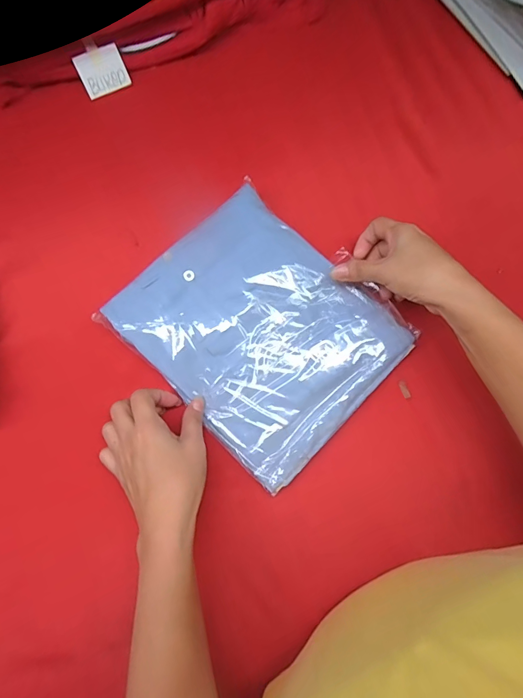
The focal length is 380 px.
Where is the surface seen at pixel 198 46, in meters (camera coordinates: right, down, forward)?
(-0.078, -0.373, 0.465)

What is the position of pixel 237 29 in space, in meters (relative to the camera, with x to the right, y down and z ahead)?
(-0.030, -0.400, 0.472)

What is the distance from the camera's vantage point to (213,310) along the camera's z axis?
36.8cm

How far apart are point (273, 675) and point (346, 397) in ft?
0.80

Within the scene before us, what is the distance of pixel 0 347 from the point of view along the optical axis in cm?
37.3

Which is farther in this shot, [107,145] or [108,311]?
[107,145]

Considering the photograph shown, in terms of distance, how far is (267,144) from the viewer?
459mm

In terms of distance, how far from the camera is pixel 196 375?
1.218 feet

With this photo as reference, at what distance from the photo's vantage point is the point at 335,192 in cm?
44.8

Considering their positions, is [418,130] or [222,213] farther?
[418,130]

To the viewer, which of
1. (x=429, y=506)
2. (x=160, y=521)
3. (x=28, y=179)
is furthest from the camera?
(x=28, y=179)

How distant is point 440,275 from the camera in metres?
0.32

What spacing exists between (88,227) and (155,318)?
152 millimetres

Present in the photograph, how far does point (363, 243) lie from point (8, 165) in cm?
42.3

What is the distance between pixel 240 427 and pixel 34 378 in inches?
8.47

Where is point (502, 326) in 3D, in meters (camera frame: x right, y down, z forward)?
(0.192, -0.018, 0.300)

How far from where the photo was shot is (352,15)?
1.565 ft

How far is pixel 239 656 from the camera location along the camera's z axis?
1.043 feet

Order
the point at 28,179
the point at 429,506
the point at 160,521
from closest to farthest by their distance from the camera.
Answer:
the point at 160,521
the point at 429,506
the point at 28,179

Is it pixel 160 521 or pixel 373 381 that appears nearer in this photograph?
pixel 160 521

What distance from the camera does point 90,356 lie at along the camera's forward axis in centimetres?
40.8

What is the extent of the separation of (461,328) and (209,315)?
0.23m

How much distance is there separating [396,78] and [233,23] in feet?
0.69
